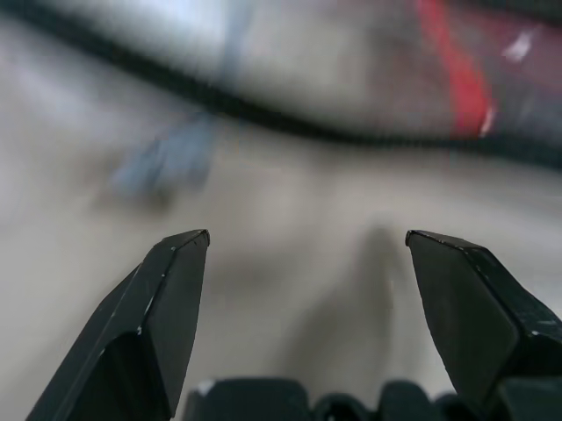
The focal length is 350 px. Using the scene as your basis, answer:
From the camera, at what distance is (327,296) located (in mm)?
106

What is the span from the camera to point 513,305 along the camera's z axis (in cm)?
6.2

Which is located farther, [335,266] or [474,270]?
[335,266]

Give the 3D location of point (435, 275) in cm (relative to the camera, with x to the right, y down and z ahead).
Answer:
(3.9, 1.6, 8.7)

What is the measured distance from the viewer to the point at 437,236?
92 millimetres

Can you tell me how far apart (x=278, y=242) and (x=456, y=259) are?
0.170ft

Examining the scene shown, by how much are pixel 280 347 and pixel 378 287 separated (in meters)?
0.035

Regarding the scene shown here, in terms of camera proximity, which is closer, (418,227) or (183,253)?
(183,253)

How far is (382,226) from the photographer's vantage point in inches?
4.54

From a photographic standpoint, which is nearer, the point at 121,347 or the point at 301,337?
the point at 121,347

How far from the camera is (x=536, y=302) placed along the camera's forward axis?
0.063m

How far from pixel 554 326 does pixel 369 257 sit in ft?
0.185

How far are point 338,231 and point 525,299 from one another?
58 millimetres

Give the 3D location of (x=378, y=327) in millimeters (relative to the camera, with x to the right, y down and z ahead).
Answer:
(29, 34, 103)

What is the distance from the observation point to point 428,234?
9.4 cm

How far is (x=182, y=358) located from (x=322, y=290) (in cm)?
4.8

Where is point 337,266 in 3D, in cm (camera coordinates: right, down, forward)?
(1.8, 1.7, 11.0)

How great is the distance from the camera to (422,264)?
0.094 metres

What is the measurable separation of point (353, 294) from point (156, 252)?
61 mm

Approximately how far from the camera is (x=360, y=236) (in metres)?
0.114

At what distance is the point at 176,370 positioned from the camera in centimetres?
7.1
